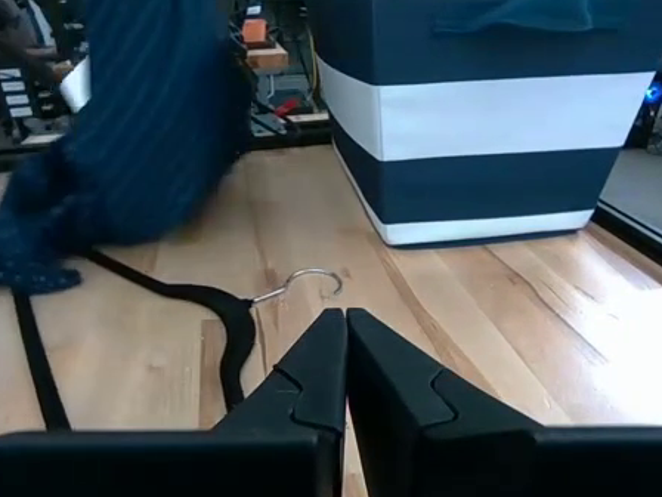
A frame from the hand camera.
[INFO] distance camera to the spot at (451, 278): 427 mm.
[INFO] distance camera to the spot at (67, 326): 367 mm.
[INFO] distance camera to the spot at (124, 85): 420 mm.
[INFO] distance camera to the spot at (114, 124): 434 mm.
[INFO] distance camera to the spot at (414, 34): 360 mm.
